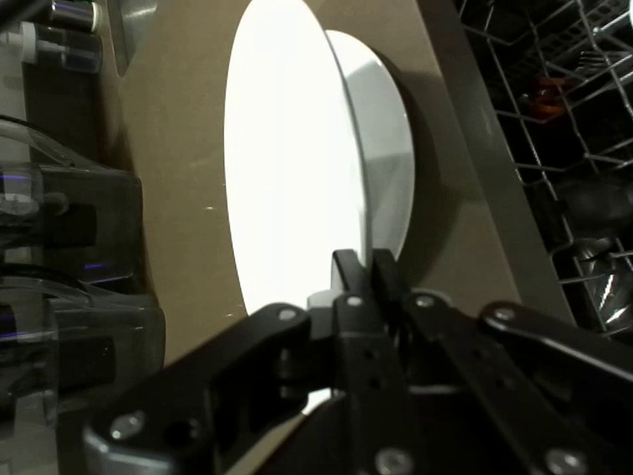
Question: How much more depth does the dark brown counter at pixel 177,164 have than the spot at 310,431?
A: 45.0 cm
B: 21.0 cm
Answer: A

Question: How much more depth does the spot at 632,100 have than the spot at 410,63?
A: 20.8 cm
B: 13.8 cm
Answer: A

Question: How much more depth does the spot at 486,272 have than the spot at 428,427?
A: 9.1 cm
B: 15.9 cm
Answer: B

